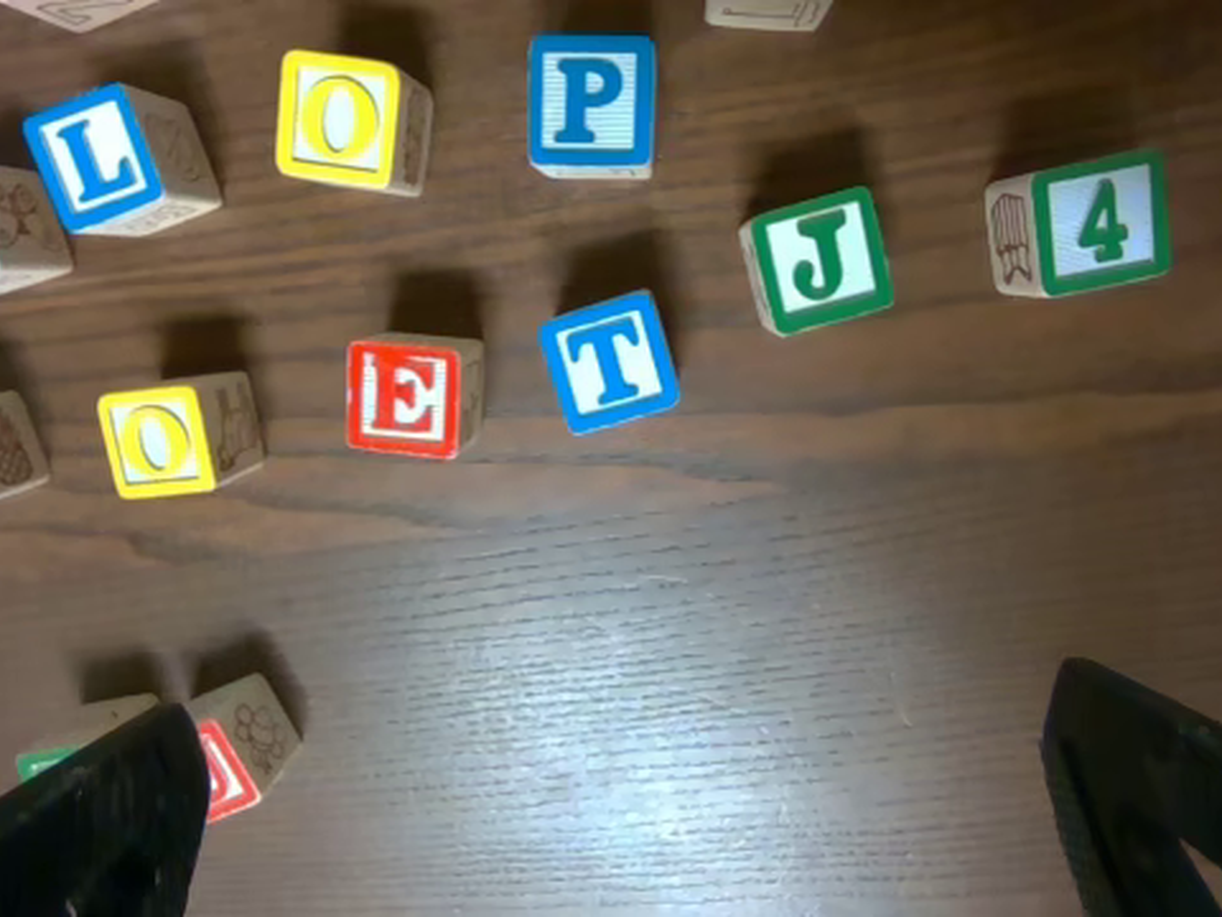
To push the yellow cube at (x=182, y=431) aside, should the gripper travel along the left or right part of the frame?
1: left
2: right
1: left
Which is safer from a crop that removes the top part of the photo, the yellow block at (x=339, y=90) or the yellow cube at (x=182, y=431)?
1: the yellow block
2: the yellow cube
2: the yellow cube
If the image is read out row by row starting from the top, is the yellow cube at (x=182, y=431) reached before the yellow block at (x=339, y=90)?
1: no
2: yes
1: no
